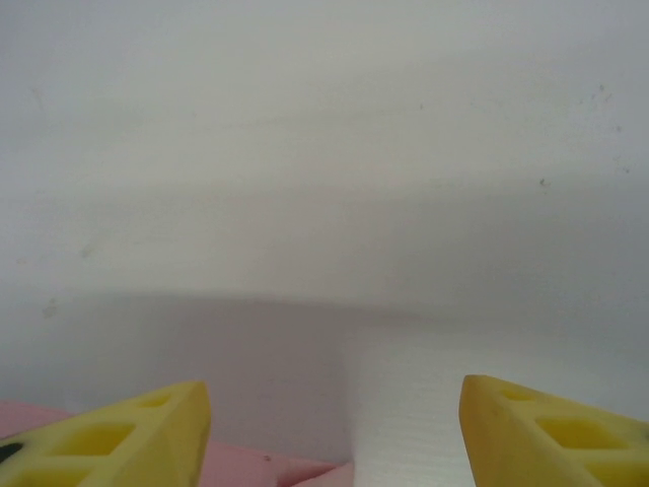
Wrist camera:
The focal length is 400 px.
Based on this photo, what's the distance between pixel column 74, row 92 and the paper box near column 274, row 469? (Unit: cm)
It's about 40.2 cm.
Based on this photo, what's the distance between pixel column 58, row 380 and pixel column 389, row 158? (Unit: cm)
It's about 28.5 cm.
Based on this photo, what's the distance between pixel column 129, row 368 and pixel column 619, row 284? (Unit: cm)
It's about 30.1 cm.
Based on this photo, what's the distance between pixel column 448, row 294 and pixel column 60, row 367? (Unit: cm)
It's about 27.9 cm.
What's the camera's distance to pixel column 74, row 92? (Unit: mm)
Pixel column 74, row 92 sits about 399 mm away.
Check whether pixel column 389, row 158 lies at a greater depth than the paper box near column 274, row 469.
Yes
